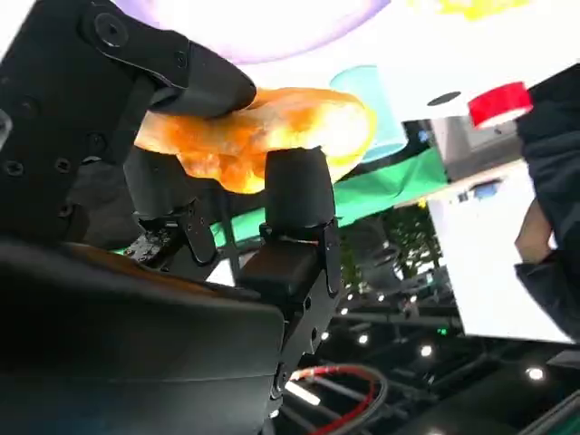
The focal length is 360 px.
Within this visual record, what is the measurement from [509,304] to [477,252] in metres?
0.383

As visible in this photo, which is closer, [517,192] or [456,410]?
[517,192]

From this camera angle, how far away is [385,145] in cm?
42.6

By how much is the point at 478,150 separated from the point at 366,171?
1.360 meters

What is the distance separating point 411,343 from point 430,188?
3367mm

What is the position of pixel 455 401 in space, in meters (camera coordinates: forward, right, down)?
(2.893, 1.358, 1.487)

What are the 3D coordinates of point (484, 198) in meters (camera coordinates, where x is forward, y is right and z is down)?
(2.268, 1.247, -0.141)

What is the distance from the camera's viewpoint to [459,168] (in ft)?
7.067

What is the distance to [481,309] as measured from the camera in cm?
250.7

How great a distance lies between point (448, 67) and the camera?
47.4cm

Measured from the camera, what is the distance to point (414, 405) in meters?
3.114

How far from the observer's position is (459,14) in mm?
294

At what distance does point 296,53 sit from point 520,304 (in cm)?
251.7

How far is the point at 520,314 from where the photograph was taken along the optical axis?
2.243m

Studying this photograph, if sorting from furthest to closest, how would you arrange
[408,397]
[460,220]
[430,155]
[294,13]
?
[408,397], [460,220], [430,155], [294,13]

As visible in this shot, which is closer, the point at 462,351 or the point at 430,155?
the point at 430,155

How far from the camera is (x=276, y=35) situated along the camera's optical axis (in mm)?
279

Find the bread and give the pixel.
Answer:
[264, 131]
